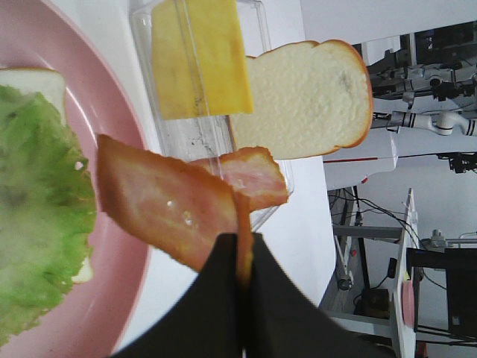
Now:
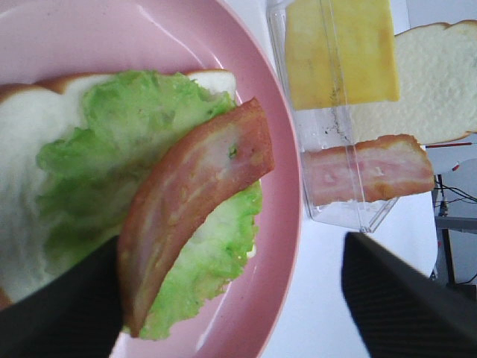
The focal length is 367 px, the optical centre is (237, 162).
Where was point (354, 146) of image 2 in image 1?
[218, 158]
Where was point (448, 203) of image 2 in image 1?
[362, 213]
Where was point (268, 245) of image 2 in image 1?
[116, 265]
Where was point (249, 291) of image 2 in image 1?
[87, 319]
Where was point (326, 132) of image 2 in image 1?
[192, 143]
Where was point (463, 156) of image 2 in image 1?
[371, 170]
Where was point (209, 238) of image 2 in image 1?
[14, 262]
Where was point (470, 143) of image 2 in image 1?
[376, 158]
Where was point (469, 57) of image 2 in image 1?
[334, 75]
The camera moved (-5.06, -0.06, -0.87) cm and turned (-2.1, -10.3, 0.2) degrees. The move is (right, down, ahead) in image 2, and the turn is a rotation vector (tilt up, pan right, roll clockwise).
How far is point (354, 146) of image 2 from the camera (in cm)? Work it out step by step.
In image 1: (218, 158)
Lens distortion: small
Corrected for the turn = (218, 158) rotated by (2.1, 10.3, -0.2) degrees = (284, 144)
Parallax in x = 284 - 354 = -70 px
Pixels from centre = 284 - 237 = 47 px
Depth = (focal length × move right - pixels from centre × move ahead) / parallax = (367 × (-5.06) - 47 × (-0.87)) / (-70) = (-1857.02 - (-40.89)) / (-70) = -1816.13 / (-70) = 25.9 cm
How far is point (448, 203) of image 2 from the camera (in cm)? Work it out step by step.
In image 1: (362, 213)
Lens distortion: small
Corrected for the turn = (362, 213) rotated by (2.1, 10.3, -0.2) degrees = (441, 202)
Parallax in x = 441 - 448 = -7 px, too small to triangulate
Depth ≈ 282.6 cm
